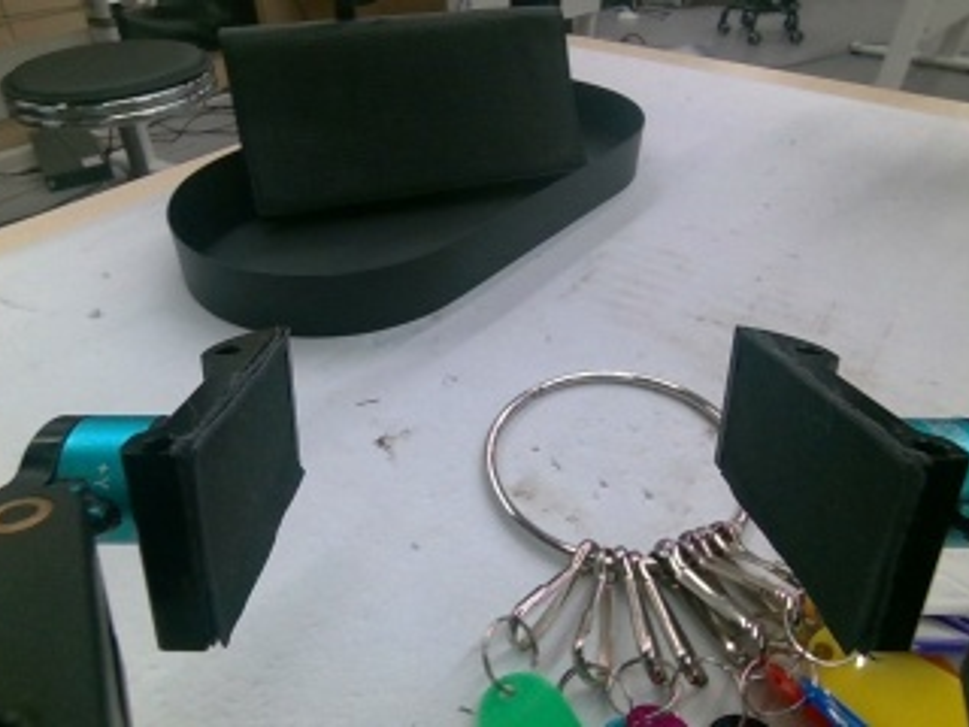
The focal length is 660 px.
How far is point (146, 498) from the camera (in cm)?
7.1
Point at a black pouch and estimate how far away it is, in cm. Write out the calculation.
Pixel: (404, 107)
Edge pixels: (241, 124), (571, 80)
Size in the image = √((571 - 241)² + (124 - 80)²) = 333 px
Real size ≈ 18.3 cm
Depth = focal length · real size / size in the image = 660 · 18.3 / 333 = 36.3 cm
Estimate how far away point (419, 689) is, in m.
0.158
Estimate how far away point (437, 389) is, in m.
0.245
